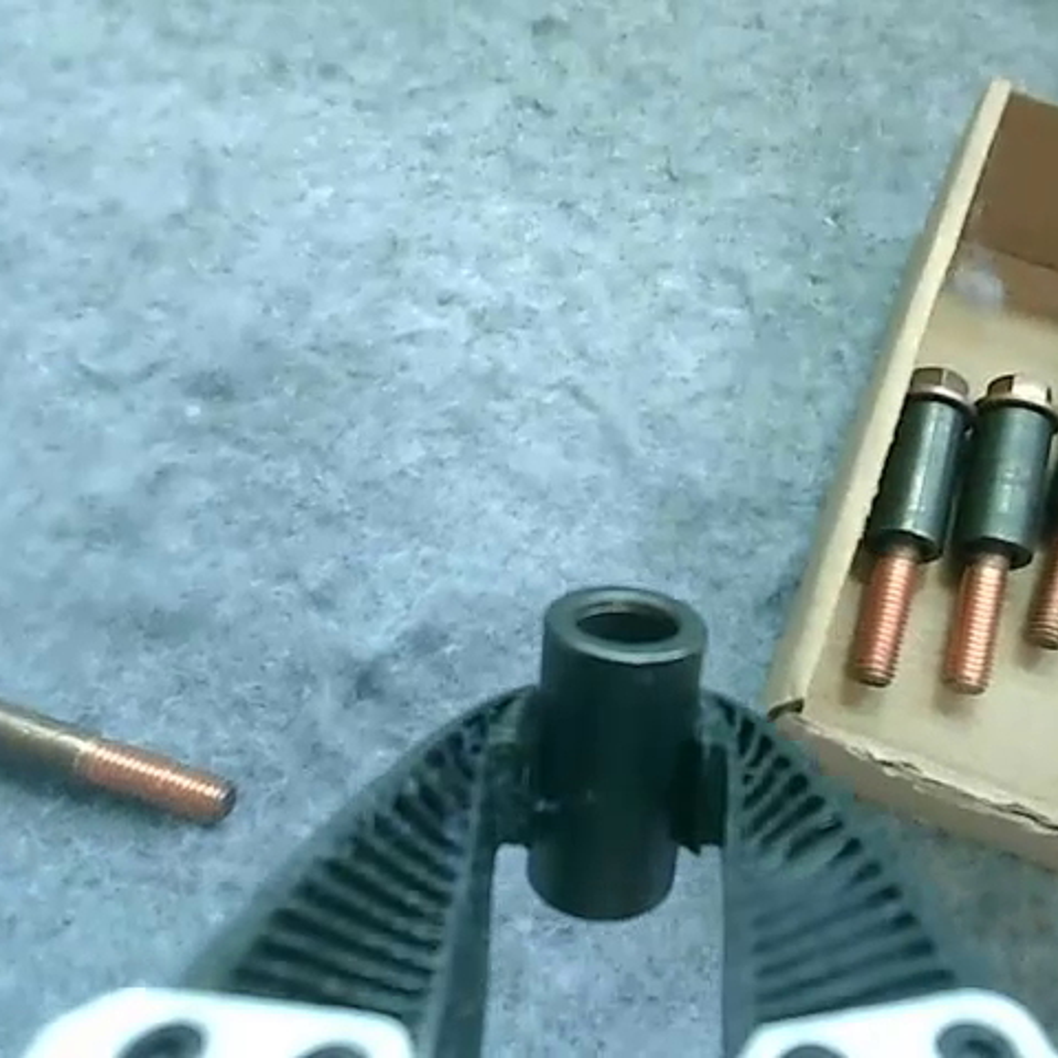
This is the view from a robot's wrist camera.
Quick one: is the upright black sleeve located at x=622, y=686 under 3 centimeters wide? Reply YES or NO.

YES

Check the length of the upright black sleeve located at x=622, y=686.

4.1 centimeters

